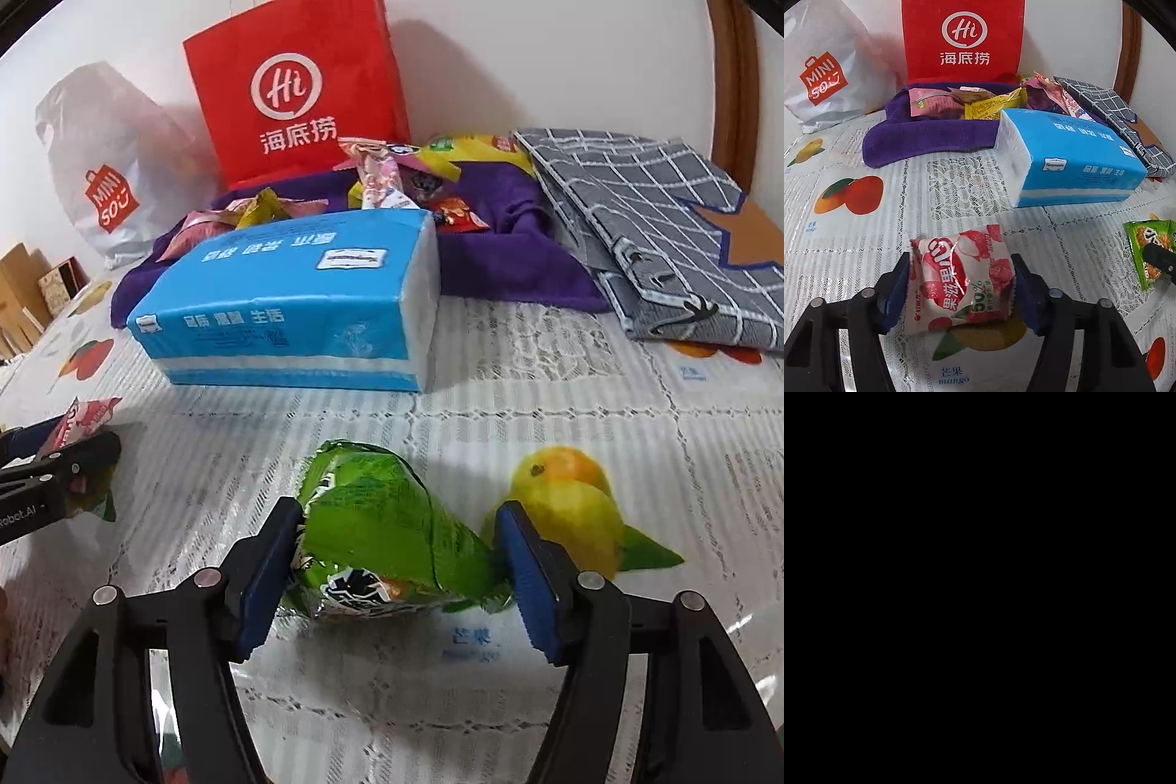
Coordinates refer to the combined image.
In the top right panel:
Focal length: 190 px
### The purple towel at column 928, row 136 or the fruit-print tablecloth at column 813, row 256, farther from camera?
purple towel

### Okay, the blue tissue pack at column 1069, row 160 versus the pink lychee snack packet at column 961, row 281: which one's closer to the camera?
pink lychee snack packet

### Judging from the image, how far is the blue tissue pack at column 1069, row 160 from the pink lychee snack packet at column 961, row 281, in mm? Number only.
108

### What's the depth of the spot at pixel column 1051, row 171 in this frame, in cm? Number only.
12.6

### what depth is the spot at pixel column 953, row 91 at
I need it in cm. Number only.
22.3

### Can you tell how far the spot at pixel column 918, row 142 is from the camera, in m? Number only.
0.187

